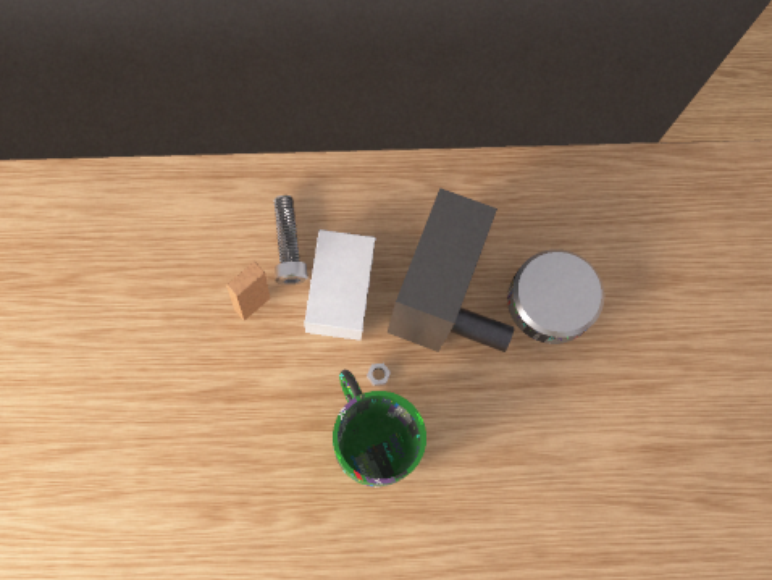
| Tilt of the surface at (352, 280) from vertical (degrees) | 90 |
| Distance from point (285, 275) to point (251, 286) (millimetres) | 61 |
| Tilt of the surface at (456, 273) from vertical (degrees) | 90 |
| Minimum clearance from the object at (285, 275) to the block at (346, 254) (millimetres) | 5 |
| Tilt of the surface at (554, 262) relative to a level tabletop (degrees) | 0 |
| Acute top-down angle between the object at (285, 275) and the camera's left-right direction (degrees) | 83 |
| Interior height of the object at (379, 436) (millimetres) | 89 |
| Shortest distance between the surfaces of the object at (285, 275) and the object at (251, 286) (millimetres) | 13 |
